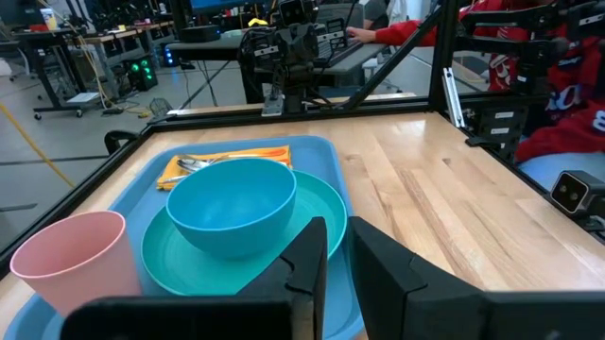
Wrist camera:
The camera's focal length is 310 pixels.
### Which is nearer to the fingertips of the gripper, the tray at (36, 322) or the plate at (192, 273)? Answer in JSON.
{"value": "plate"}

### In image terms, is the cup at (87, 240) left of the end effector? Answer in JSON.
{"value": true}

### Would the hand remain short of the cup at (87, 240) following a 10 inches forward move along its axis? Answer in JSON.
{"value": false}

